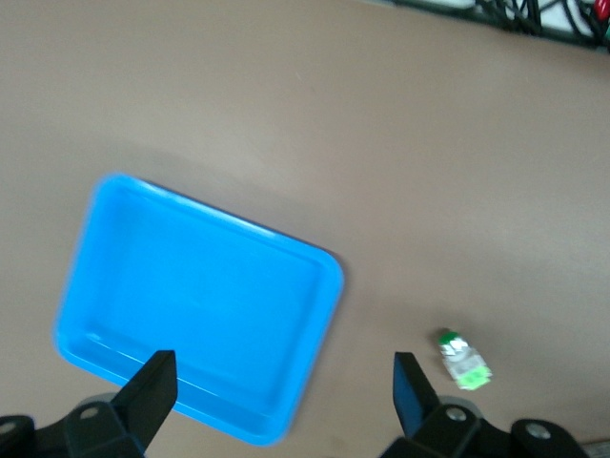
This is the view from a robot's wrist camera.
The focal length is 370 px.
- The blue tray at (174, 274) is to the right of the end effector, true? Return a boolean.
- False
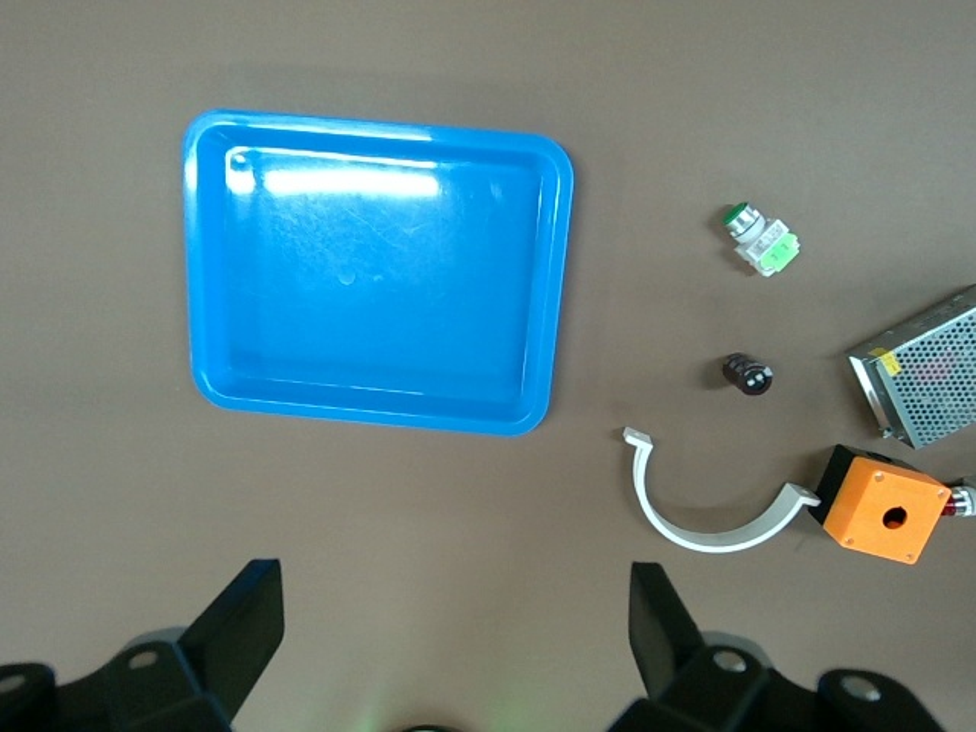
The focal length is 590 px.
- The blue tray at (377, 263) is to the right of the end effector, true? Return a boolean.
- False
